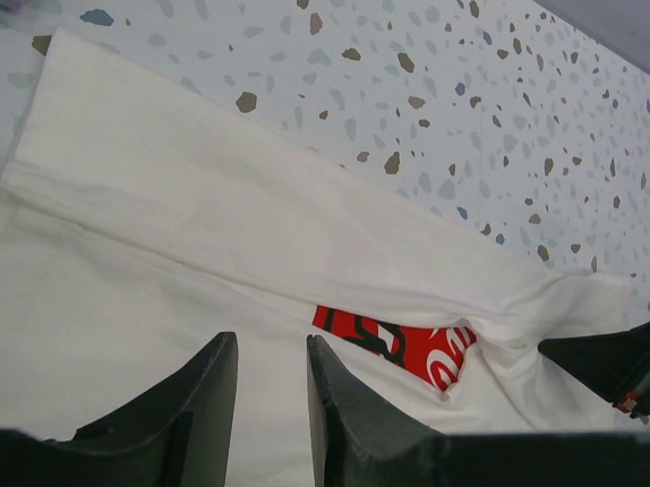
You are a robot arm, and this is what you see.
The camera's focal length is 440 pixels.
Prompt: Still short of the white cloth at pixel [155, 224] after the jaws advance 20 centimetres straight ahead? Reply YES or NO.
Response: NO

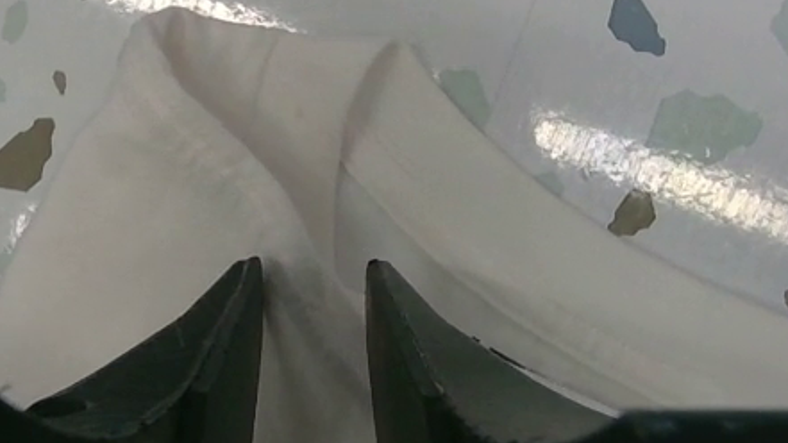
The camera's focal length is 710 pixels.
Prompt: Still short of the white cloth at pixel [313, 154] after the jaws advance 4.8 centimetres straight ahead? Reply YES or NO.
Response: NO

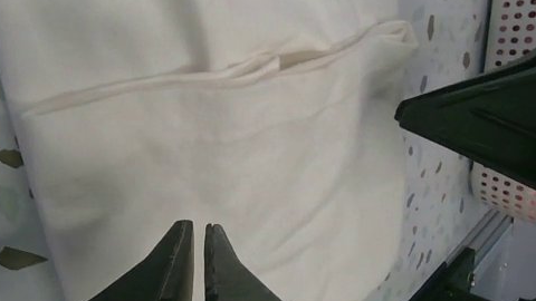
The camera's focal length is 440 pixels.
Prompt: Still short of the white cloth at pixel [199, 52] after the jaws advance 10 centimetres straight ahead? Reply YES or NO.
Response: NO

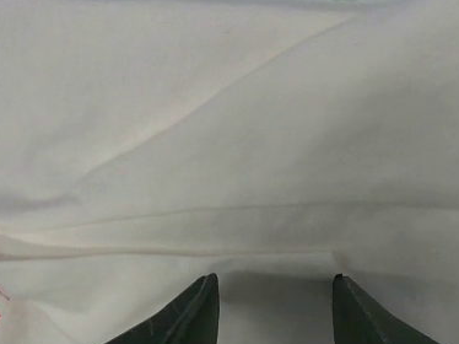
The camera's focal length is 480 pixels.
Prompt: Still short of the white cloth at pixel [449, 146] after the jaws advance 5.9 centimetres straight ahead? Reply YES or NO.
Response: NO

